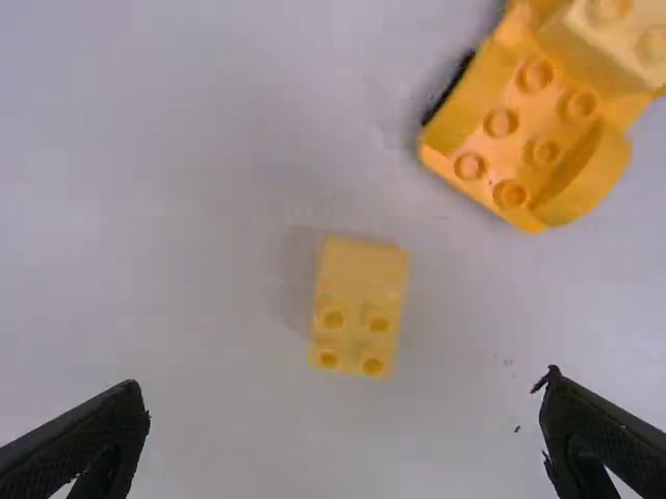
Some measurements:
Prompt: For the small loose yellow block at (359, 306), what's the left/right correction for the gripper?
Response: 6 mm right.

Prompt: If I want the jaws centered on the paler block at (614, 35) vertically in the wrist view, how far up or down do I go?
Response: 78 mm up.

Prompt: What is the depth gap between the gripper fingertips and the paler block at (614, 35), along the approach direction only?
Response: 54 mm.

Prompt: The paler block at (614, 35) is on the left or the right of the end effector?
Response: Right.

